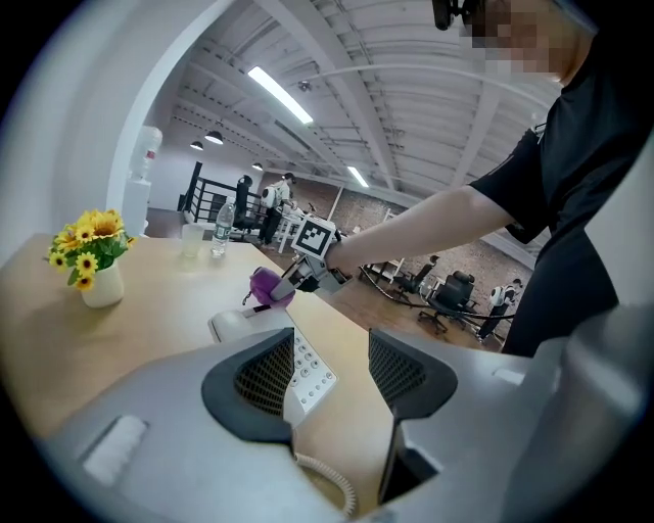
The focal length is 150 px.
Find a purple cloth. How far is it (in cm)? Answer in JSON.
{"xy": [264, 280], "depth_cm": 31.0}
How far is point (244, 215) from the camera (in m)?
2.357
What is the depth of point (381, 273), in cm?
380.3
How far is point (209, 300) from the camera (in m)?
0.326
